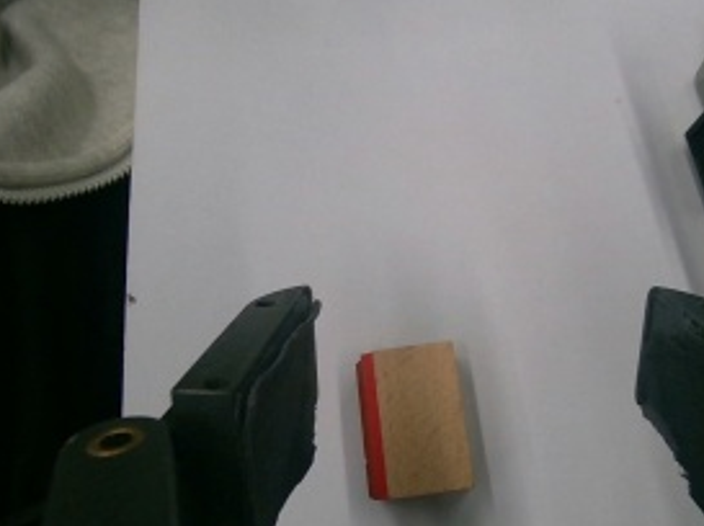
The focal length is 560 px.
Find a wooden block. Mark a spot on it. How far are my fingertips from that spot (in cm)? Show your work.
Where the fingertips would meet: pixel (476, 321), depth ~ 11.2 cm
Wooden block: pixel (408, 375), depth ~ 13.7 cm
Forward = object depth - fingertip depth = 13.7 - 11.2 = 2.5 cm
Right of the fingertips ~ -1.5 cm
Down from the fingertips ~ 1.5 cm
Total distance = sqrt(forward**2 + right**2 + down**2) = sqrt(2.5**2 + (-1.5)**2 + 1.5**2) = 3.3 cm
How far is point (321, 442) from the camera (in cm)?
14.7
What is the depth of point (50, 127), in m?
0.210
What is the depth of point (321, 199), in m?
0.171
